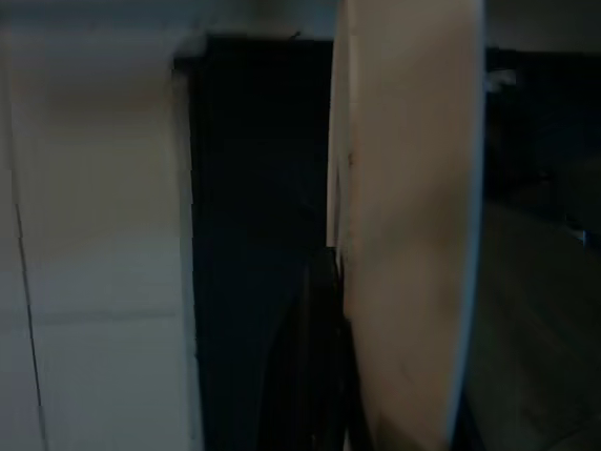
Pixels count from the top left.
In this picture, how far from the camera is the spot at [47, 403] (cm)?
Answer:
58.6 cm
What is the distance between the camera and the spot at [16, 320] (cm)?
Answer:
57.6 cm
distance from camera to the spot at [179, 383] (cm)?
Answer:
58.4 cm
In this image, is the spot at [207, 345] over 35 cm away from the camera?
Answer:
yes
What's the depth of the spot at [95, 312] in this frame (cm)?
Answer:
57.7 cm
